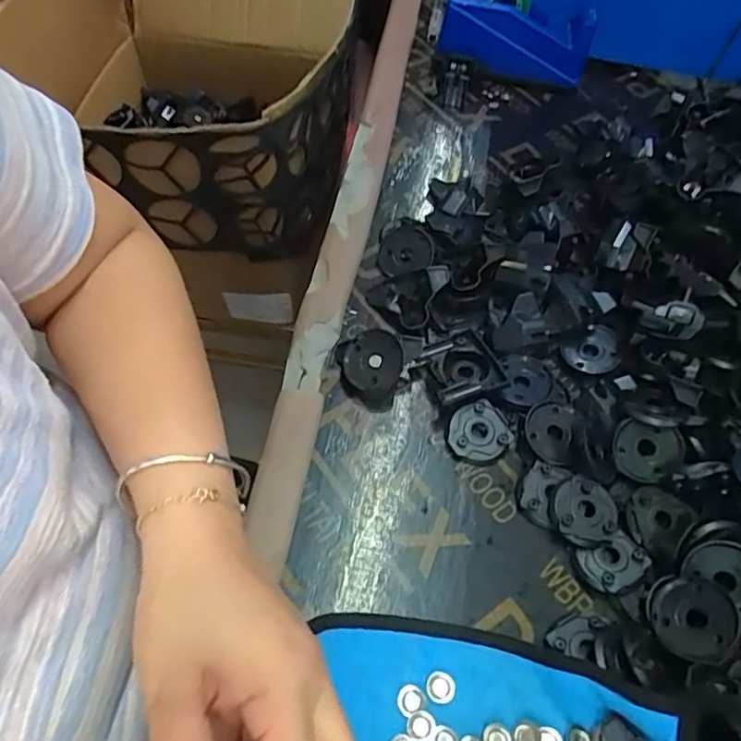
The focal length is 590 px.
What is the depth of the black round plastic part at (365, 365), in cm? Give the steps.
Edge pixels: (373, 328), (373, 412)
Actual size ≈ 5.7 cm
Size in pixels = 412 - 328 = 84 px
Distance = focal length * actual size / size in pixels = 590 * 5.7 / 84 = 40.0 cm
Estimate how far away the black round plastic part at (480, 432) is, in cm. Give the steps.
Edge pixels: (447, 435), (513, 435)
Actual size ≈ 4.4 cm
Size in pixels = 513 - 447 = 66 px
Distance = focal length * actual size / size in pixels = 590 * 4.4 / 66 = 39.3 cm
